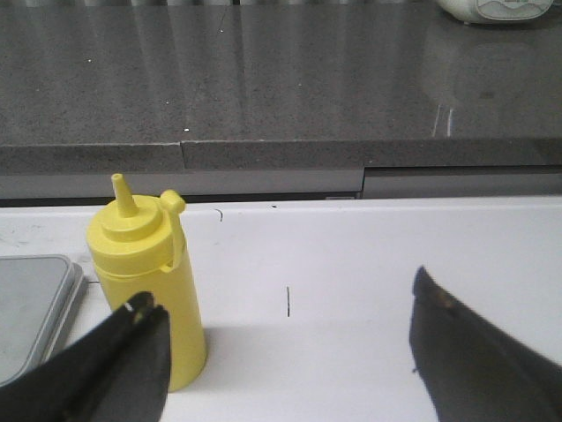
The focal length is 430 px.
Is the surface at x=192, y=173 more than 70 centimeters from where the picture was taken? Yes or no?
No

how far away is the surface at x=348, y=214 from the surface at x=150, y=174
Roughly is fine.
25 centimeters

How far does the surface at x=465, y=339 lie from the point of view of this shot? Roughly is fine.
9 centimeters

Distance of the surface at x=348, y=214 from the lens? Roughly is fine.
55 centimeters

